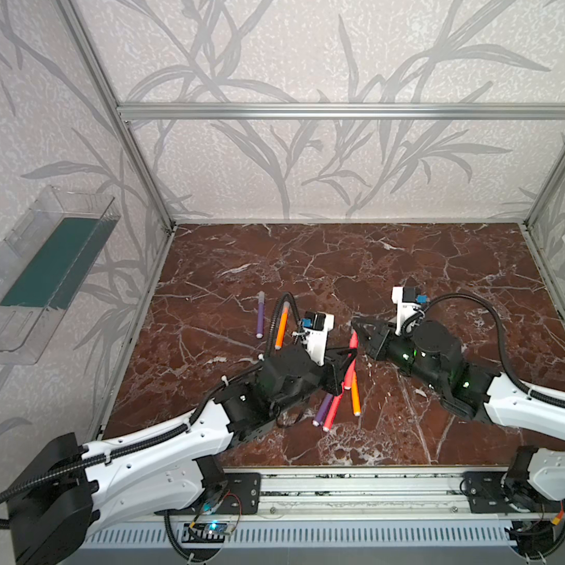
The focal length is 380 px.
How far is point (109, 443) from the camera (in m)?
0.462
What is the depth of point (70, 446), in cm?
44.2
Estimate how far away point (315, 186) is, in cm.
117.6
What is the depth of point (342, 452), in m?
0.809
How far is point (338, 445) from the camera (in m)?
0.816
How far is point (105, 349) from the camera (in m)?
0.951
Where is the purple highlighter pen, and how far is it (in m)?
(260, 330), 0.977 m
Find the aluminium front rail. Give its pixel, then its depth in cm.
(286, 494), 76.4 cm
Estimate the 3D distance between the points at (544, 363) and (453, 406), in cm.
46.9
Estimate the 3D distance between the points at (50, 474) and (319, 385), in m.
0.383
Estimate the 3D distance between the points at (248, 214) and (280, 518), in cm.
85.5
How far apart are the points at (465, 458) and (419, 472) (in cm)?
10.4
